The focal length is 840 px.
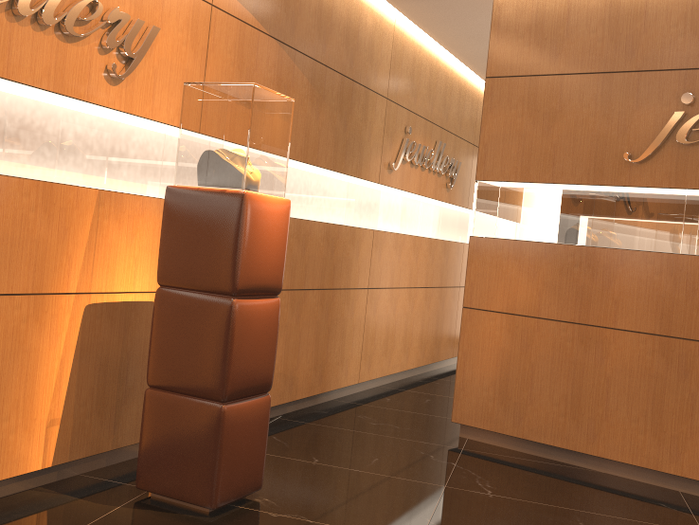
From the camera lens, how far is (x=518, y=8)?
19.6 ft

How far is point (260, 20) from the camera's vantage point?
5274 mm

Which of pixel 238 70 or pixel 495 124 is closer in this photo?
pixel 238 70

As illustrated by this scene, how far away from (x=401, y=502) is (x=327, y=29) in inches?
136

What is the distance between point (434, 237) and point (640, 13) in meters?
3.78

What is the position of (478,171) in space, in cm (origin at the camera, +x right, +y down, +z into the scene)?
(93, -66, 610)

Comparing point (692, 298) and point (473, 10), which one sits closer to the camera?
point (692, 298)

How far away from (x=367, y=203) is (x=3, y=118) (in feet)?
13.3

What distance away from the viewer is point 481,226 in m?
6.07

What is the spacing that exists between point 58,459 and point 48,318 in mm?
703

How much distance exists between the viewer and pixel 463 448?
19.0 ft

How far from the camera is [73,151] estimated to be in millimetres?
3875

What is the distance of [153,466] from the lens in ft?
13.0

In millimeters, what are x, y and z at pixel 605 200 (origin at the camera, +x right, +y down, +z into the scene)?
(1670, -408, 5585)

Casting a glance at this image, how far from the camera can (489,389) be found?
5.99 m

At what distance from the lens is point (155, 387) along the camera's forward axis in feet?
13.1

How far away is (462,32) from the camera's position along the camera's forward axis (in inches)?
300

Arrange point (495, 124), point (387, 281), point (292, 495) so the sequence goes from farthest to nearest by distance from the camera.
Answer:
point (387, 281), point (495, 124), point (292, 495)

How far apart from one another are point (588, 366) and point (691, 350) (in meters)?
0.64

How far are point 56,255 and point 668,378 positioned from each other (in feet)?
12.2

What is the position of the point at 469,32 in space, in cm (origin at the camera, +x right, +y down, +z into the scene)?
(108, -208, 760)

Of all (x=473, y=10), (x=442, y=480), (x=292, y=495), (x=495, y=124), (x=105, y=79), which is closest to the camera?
(x=105, y=79)

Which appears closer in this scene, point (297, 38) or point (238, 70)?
point (238, 70)
